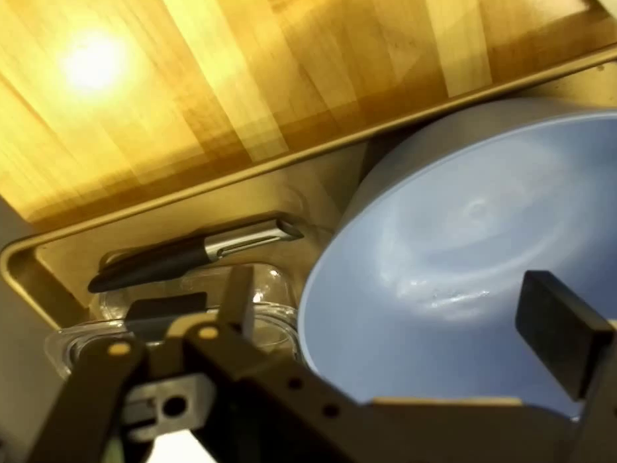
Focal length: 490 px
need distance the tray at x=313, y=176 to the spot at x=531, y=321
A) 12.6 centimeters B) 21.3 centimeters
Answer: B
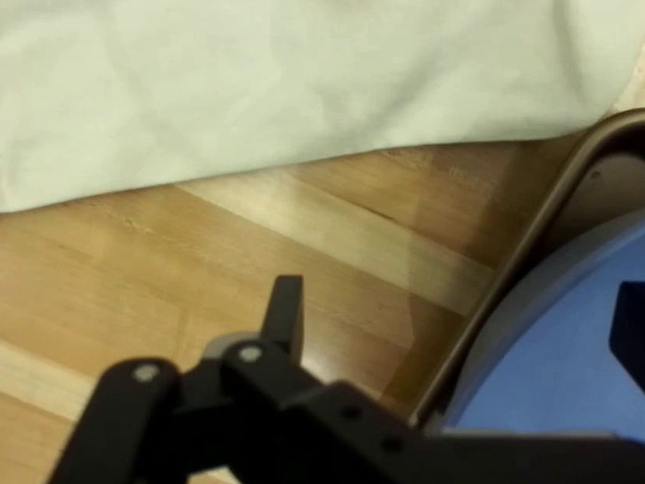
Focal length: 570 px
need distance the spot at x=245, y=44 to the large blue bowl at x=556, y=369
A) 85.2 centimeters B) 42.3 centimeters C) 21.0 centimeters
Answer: C
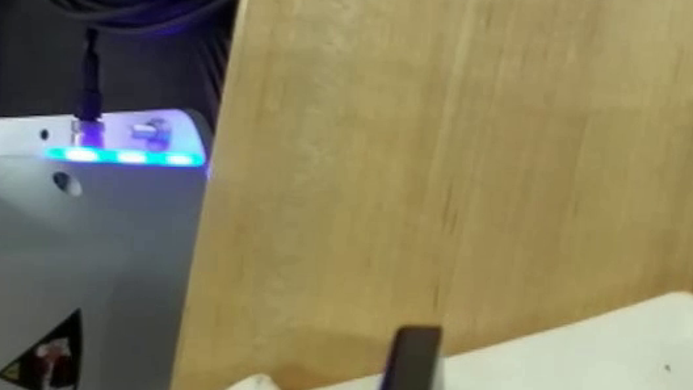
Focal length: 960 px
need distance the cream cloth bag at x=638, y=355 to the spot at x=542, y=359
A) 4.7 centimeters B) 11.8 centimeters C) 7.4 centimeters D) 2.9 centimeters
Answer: D
